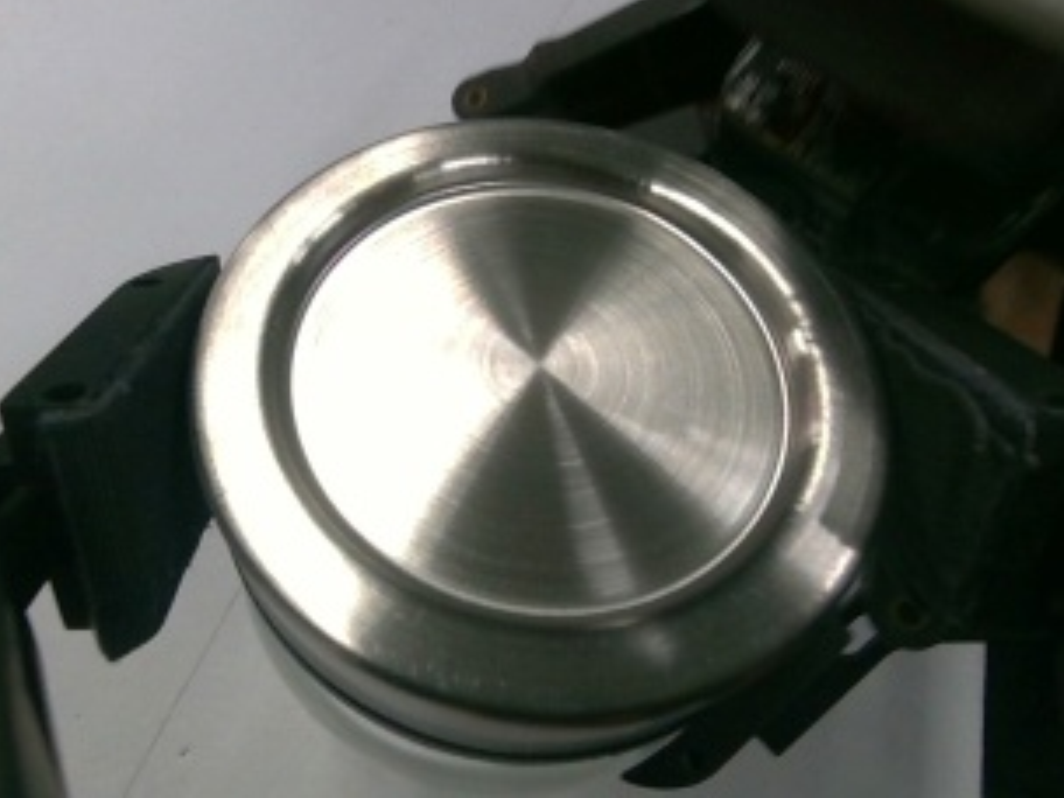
1. Does the polished metal lid measure wider than 15 centimeters across? Write 1 for yes and 0 for no.
0
2. Compute the depth of the polished metal lid in camera coordinates.
about 7.8 centimeters
